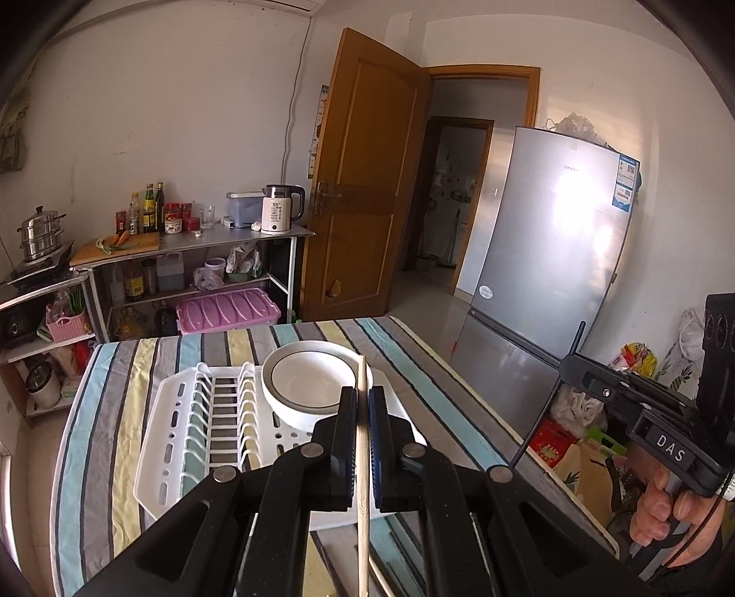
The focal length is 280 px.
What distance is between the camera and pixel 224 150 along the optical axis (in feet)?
4.000

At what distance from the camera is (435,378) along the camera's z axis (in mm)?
547

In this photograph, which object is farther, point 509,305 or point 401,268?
point 401,268

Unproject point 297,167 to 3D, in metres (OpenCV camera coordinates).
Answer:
(-0.424, -0.982, 1.577)

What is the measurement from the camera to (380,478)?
0.234 ft

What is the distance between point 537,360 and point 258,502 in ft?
3.520

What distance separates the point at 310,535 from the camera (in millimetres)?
247

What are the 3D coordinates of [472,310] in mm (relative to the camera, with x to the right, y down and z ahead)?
(440, -47, 1090)

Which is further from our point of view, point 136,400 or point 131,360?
point 131,360

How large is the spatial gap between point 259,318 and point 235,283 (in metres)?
0.332

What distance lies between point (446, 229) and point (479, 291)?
9.955ft

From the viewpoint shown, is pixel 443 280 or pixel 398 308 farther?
pixel 443 280

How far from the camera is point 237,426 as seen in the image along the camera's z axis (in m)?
0.351

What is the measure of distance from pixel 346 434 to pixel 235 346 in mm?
498

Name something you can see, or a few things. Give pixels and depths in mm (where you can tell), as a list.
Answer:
- flat white plastic dish rack [174, 441]: 298 mm
- long light wooden chopstick [362, 464]
- dark ring [312, 385]

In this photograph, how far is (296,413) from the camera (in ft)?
1.048

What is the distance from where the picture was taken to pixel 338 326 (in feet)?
2.149

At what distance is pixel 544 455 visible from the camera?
102.6cm
